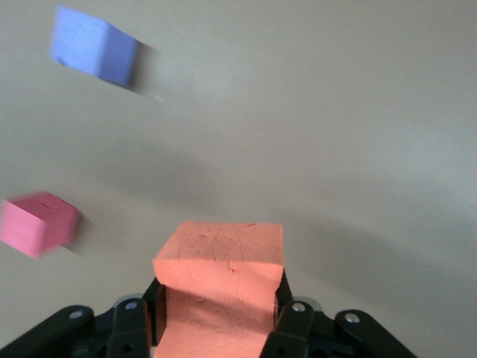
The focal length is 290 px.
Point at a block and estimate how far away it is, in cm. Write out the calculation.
Location: (219, 270)
Endpoints: (166, 289), (276, 289)
Span in the image = 276 - 166 = 110 px
Physical span ~ 5.1 cm
Distance = focal length * physical span / span in the image = 290 * 5.1 / 110 = 13.4 cm
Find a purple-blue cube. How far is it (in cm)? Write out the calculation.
Location: (88, 45)
Endpoints: (84, 71), (102, 19)
Span in the image = sqrt((102 - 84)**2 + (71 - 19)**2) = 55 px
Physical span ~ 5.9 cm
Distance = focal length * physical span / span in the image = 290 * 5.9 / 55 = 31.1 cm
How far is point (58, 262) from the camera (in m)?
0.445
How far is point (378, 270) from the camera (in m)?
0.348
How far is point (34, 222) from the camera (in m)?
0.369
